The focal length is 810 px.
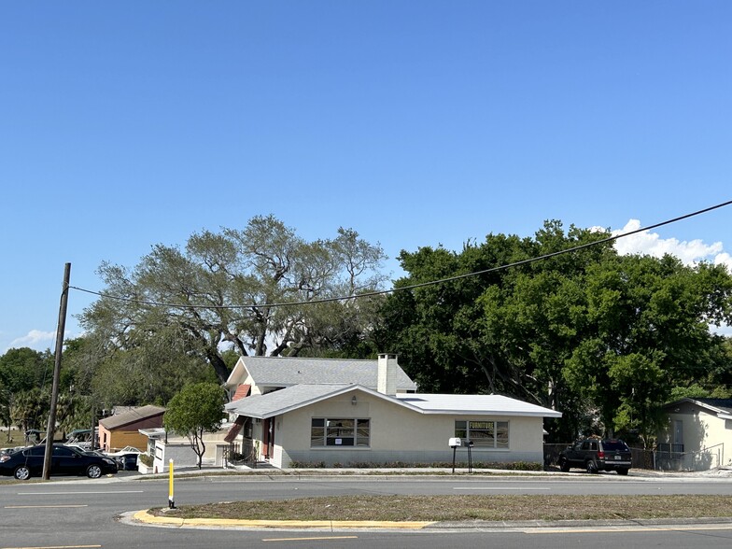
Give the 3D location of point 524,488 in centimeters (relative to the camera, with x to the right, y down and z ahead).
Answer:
(508, 688, 2597)

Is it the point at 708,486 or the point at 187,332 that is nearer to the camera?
the point at 708,486

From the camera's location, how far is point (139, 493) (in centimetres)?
2297

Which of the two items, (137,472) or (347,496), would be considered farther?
(137,472)

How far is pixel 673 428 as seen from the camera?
156ft

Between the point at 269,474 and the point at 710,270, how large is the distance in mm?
29758

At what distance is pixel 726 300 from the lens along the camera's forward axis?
154ft

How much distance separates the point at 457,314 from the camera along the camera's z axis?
57.8 m

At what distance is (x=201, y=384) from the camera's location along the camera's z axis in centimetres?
3766

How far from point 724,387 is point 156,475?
6100cm

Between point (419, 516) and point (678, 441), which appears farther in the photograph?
point (678, 441)

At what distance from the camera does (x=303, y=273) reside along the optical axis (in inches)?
2534

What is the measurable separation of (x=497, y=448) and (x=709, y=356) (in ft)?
90.7

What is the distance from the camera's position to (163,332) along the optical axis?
59.0 metres

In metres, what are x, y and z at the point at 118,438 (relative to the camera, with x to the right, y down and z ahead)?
(-20.95, 13.85, 68.38)

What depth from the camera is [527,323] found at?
161 feet

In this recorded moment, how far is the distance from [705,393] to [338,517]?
213 feet

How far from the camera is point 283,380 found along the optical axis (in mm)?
47250

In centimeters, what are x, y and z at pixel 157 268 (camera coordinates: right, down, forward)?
(-1582, -46, 6134)

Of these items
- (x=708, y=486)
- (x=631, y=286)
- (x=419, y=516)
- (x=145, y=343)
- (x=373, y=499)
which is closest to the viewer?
(x=419, y=516)

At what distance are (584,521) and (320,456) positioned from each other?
2096 centimetres

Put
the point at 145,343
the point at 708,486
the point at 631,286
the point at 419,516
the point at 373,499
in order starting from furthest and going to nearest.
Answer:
1. the point at 145,343
2. the point at 631,286
3. the point at 708,486
4. the point at 373,499
5. the point at 419,516

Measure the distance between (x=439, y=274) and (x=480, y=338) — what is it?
5661 mm
